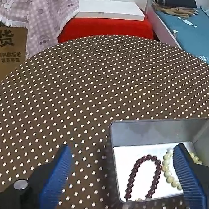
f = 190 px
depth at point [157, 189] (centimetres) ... 23.6
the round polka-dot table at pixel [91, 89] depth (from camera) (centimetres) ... 34.6
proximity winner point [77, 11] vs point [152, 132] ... point [152, 132]
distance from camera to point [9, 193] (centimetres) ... 7.0
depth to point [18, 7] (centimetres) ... 73.2
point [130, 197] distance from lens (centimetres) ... 22.7
